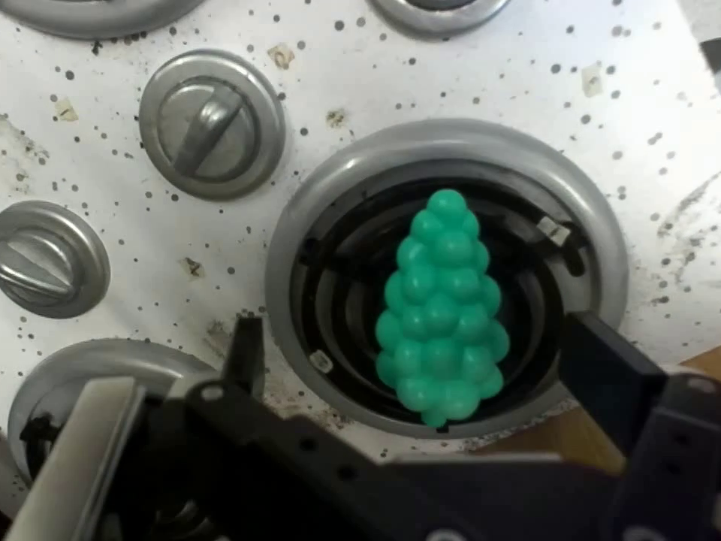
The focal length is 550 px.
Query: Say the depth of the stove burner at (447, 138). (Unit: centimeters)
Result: 18.9 cm.
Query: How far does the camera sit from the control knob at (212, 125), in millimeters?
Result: 181 mm.
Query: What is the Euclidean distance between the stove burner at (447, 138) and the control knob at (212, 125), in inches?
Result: 3.1 in.
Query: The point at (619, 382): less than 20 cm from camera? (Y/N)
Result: Y.
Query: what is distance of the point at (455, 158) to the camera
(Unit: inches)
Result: 7.5 in.
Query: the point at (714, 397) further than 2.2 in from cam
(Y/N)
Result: Y.
